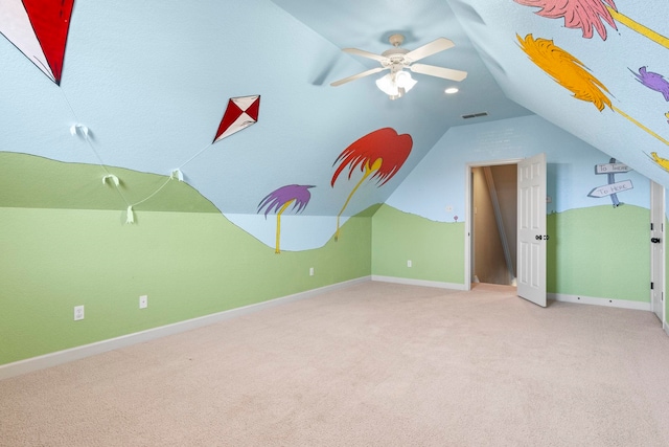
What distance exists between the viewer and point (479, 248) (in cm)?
672

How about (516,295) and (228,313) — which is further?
(516,295)

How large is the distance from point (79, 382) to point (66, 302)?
66 centimetres

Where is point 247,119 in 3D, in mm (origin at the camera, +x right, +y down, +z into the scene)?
(-720, -853, 2941)

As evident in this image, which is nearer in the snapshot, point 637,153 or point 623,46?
point 623,46

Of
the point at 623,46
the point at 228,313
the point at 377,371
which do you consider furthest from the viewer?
the point at 228,313

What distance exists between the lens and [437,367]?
8.45ft

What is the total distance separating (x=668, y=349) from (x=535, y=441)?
85.6 inches

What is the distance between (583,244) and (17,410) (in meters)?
5.71

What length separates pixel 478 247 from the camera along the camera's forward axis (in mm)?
6672

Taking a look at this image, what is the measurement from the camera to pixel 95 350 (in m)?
2.81

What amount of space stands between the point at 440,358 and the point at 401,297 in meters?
2.16

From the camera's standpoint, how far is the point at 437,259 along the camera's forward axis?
18.7 ft

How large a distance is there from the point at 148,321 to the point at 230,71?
224 centimetres

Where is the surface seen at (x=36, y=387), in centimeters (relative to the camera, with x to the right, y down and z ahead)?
(-189, 104, 225)

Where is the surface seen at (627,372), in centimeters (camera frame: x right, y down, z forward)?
(206, 104, 251)

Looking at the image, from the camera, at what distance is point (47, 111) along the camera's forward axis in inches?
80.7

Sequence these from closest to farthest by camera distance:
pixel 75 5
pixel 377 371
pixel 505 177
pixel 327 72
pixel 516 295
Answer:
pixel 75 5
pixel 377 371
pixel 327 72
pixel 516 295
pixel 505 177

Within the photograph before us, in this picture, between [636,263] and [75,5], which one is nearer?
[75,5]

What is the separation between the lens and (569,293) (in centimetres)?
472

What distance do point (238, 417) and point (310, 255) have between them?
318cm

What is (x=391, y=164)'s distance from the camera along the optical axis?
17.3 feet

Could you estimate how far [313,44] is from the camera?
9.05 ft
